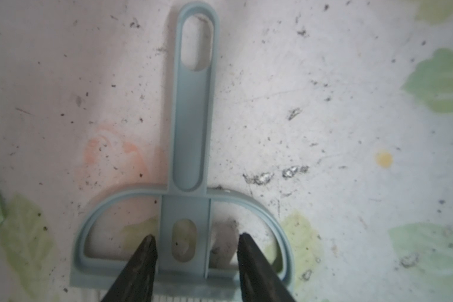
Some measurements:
Find the true width of the handle at (192,99).
Answer: Roughly 1.9 cm.
I'd like the distance from the camera to the handle at (192,99).
Answer: Roughly 9.5 cm.
